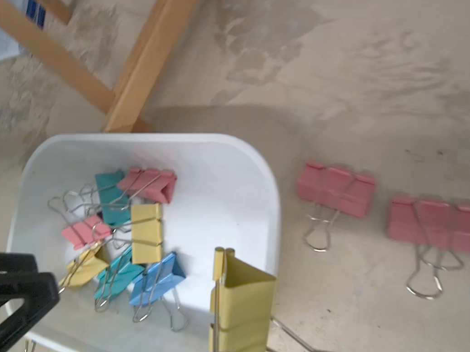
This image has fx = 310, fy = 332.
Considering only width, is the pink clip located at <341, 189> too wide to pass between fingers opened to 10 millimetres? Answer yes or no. Yes.
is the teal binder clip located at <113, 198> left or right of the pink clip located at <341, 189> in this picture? left
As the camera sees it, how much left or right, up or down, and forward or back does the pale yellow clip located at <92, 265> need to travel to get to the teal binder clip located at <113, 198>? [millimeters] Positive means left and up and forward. -20, 61, 2
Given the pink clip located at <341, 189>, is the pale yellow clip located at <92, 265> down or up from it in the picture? down
